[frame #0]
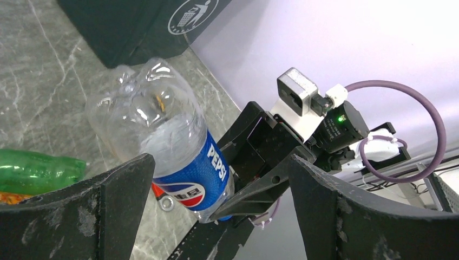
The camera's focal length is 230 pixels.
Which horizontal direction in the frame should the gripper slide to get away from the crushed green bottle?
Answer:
Right.
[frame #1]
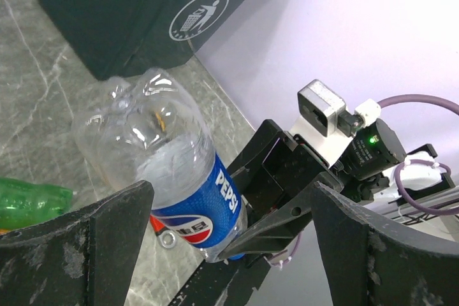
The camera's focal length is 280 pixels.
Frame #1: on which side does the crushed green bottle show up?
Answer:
Left.
